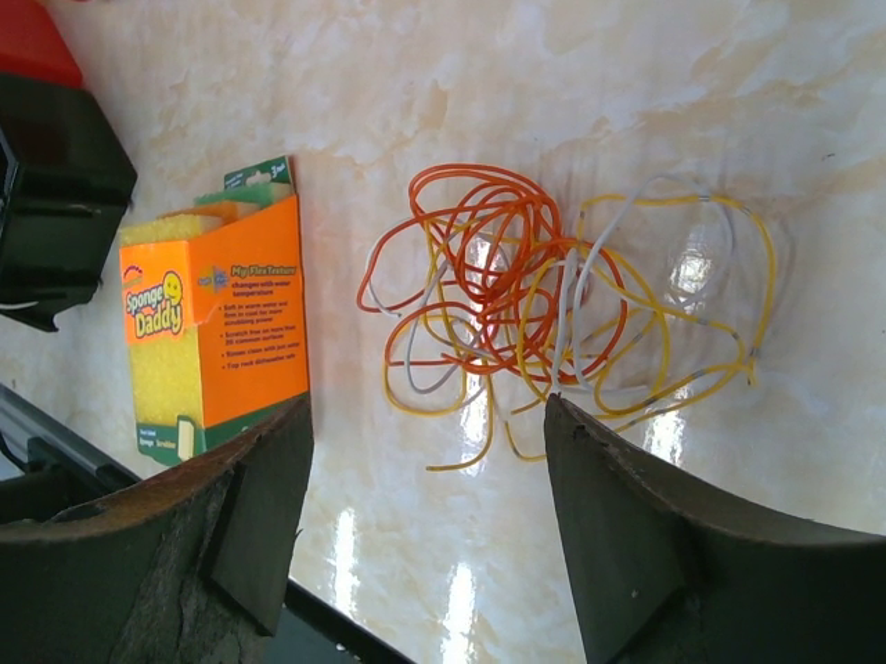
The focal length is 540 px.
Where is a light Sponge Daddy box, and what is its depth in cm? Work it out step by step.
Location: (213, 284)
Edges: (125, 317), (302, 306)
Apparent size = √((302 - 125)² + (317 - 306)²) = 177 px
Physical size ≈ 9.2 cm
Distance from the camera = focal length · physical size / apparent size = 540 · 9.2 / 177 = 28.1 cm
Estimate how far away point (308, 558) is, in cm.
32.8
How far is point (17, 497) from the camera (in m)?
0.488
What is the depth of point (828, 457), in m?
0.167
